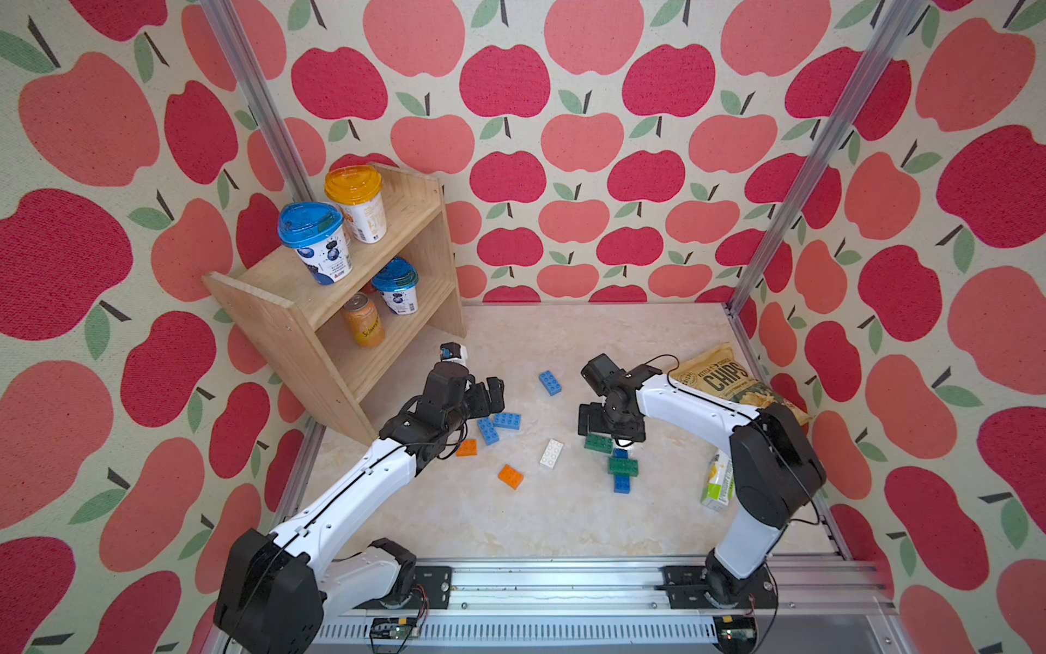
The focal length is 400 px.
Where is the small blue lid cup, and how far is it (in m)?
(396, 280), 0.851 m
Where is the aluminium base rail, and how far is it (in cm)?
(592, 601), 74.8 cm
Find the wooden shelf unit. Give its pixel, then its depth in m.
(346, 346), 0.858 m
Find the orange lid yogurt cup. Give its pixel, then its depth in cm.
(356, 187), 66.3 cm
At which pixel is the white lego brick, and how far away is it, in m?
(550, 458), 0.904 m
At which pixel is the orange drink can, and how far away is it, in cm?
(364, 322), 79.9 cm
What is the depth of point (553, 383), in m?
1.035
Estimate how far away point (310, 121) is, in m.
0.862
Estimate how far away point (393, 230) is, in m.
0.766
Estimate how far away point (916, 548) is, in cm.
69.1
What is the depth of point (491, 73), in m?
0.806
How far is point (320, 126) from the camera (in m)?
0.863
